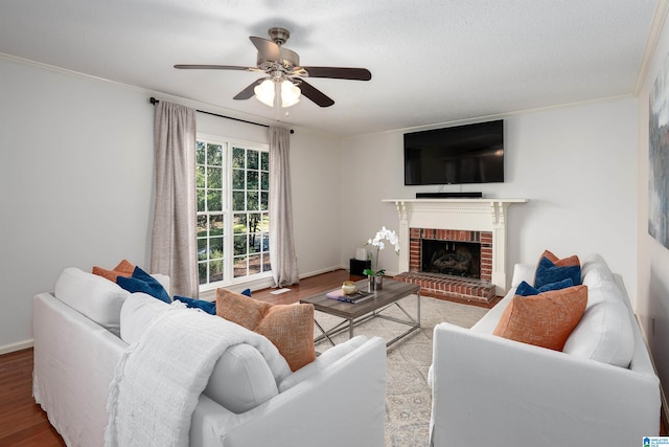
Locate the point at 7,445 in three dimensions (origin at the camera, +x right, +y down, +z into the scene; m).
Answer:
(-1.78, 1.21, 1.97)

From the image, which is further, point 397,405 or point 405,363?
point 405,363

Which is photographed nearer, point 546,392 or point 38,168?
point 546,392

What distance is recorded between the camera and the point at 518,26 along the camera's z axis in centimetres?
254

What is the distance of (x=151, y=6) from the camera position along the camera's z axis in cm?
229

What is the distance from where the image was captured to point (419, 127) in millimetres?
5758

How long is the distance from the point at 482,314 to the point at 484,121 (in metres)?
2.71

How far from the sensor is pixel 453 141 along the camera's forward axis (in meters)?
5.40

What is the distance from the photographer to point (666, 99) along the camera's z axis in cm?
207

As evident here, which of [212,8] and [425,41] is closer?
[212,8]

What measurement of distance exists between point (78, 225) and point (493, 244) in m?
5.01

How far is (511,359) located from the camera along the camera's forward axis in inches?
61.6

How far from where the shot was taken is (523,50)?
9.62ft

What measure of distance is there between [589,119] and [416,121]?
85.1 inches

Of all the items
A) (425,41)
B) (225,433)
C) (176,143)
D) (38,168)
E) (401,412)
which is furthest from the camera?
(176,143)

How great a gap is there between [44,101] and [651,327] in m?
5.48

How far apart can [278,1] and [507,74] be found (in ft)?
7.79

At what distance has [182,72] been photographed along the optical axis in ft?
11.2

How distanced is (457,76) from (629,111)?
2318mm

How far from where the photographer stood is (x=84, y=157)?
3559 mm

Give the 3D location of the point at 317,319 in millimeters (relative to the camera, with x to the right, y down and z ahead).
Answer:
(-188, 1050, 3938)

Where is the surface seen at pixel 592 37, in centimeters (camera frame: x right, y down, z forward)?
(192, -139, 269)

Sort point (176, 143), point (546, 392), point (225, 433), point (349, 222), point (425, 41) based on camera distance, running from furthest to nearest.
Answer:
point (349, 222) → point (176, 143) → point (425, 41) → point (546, 392) → point (225, 433)
